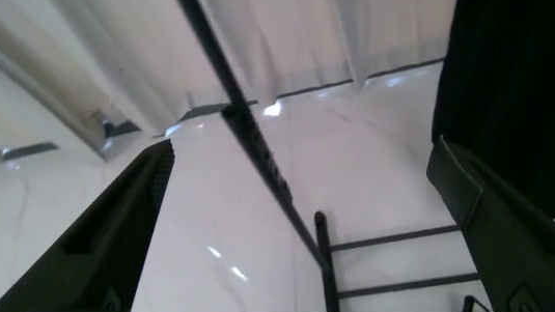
Which is the more faraway one, pixel (226,295) or pixel (40,228)? -> pixel (40,228)
Camera distance of pixel (104,137)? -> 1.67 metres
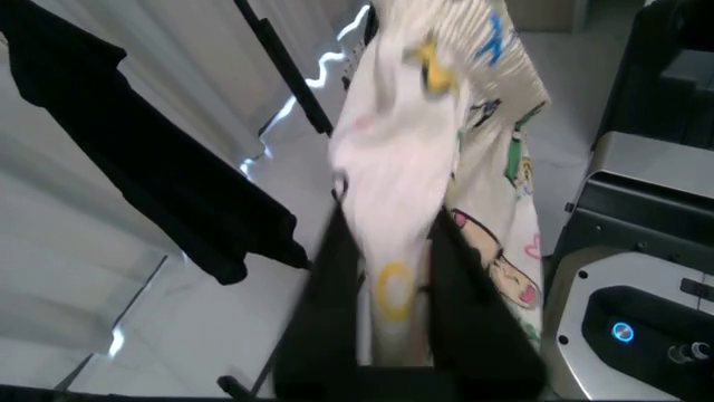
Which is the more faraway one, pixel (572,300) or pixel (147,242)? -> pixel (147,242)
Camera distance of pixel (560,94)? -> 1.24 metres
